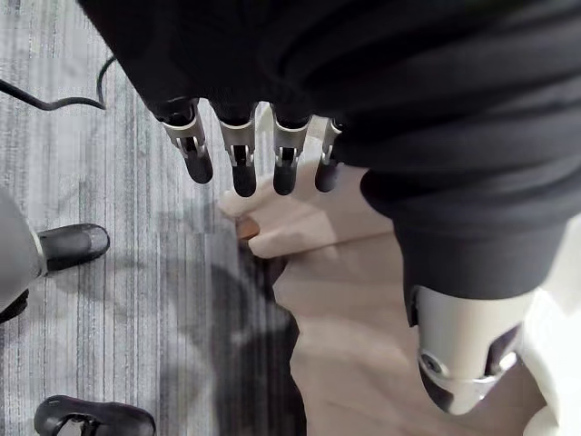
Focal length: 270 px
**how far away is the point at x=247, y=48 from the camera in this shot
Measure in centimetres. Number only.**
6.5

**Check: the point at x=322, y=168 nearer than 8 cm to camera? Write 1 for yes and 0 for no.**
0

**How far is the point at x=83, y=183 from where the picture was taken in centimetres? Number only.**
50.1

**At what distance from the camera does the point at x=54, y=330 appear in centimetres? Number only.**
46.2

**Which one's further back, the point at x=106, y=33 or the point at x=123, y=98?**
point at x=123, y=98

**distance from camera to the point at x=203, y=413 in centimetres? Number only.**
55.4

